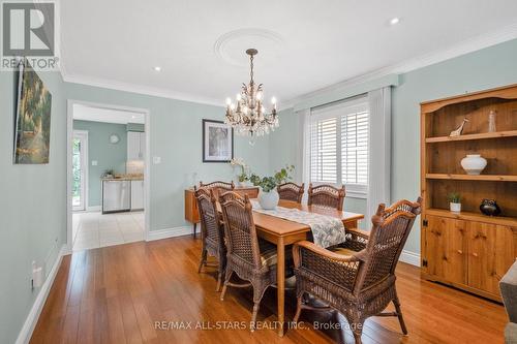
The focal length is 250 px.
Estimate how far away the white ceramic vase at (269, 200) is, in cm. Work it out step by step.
Edge pixels: (258, 198), (279, 198)
True size: about 22.3 cm
Size in the image = 279 - 258 = 21 px
Distance from the camera = focal length * true size / size in the image = 250 * 22.3 / 21 = 265.5 cm
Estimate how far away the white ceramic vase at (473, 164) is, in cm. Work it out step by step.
Edge pixels: (460, 164), (487, 164)
True size: about 26.0 cm
Size in the image = 487 - 460 = 27 px
Distance from the camera = focal length * true size / size in the image = 250 * 26.0 / 27 = 240.7 cm
